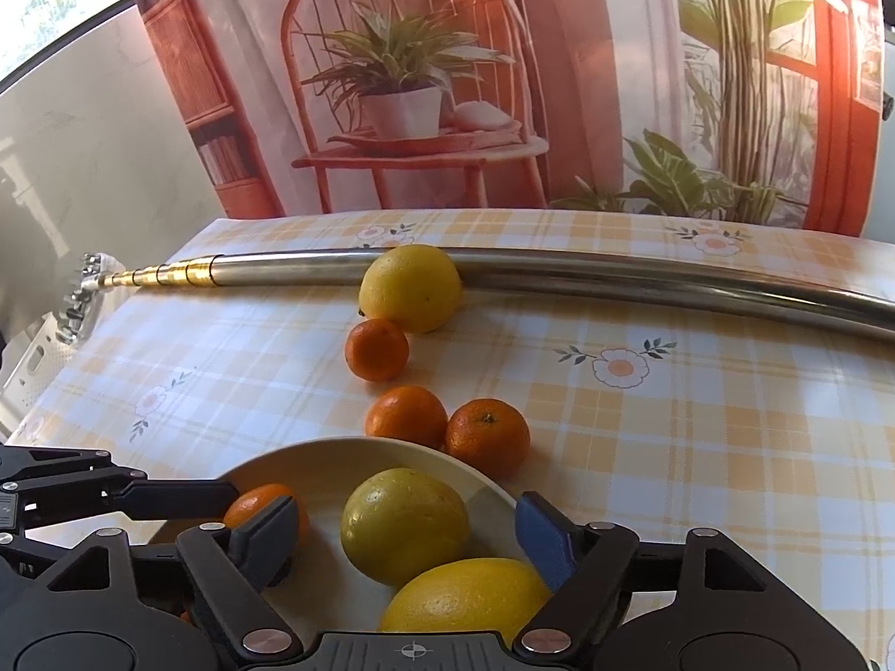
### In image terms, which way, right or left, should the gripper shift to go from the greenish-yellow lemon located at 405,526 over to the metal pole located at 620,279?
right

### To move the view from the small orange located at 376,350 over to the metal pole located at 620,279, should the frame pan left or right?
right

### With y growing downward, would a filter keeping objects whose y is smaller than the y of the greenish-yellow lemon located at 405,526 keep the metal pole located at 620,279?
yes

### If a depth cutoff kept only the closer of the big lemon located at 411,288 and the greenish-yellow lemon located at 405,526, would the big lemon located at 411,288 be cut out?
yes

